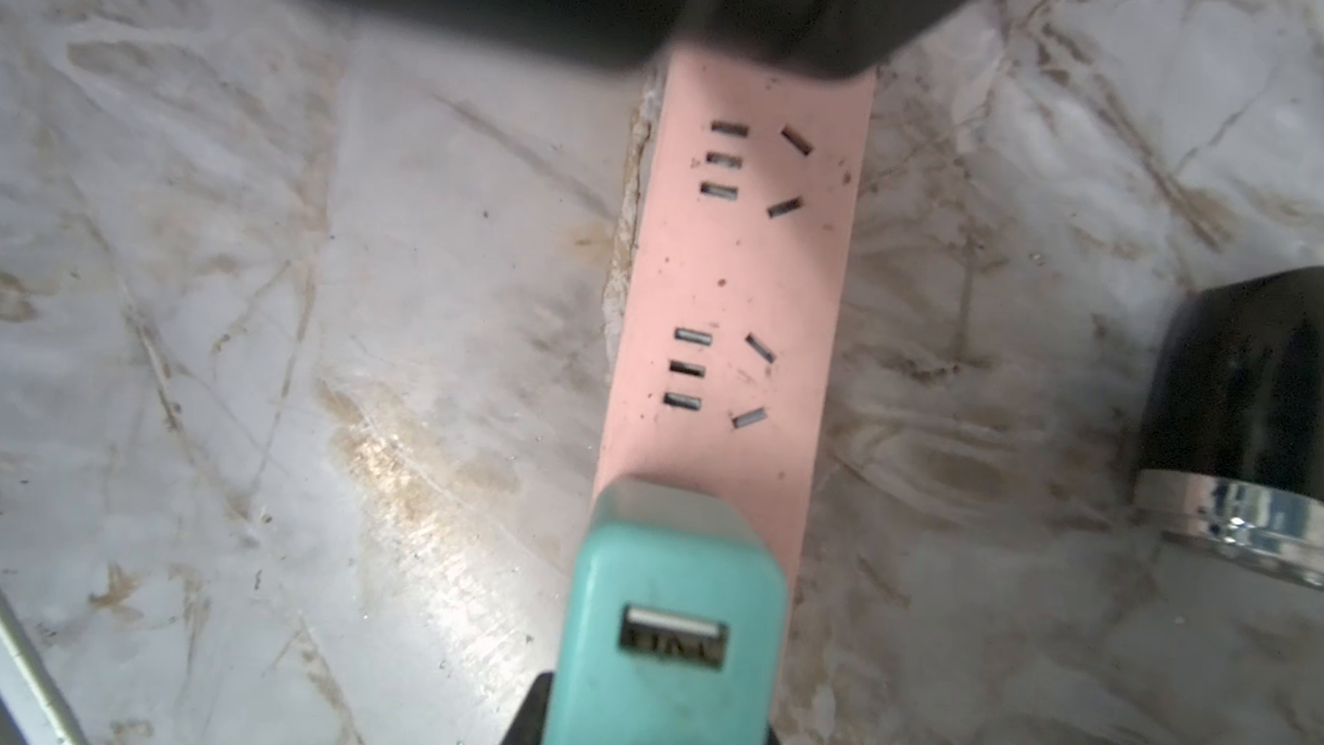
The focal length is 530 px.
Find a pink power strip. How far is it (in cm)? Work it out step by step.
Location: (746, 224)
Edge pixels: (628, 297), (834, 328)
Size in pixels = √((834 - 628)² + (328 - 297)²) = 208 px
True size ≈ 4.2 cm
Depth = focal length · true size / size in pixels = 530 · 4.2 / 208 = 10.7 cm
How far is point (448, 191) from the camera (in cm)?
14.4
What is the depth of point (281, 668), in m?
0.141
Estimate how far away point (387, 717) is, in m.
0.141
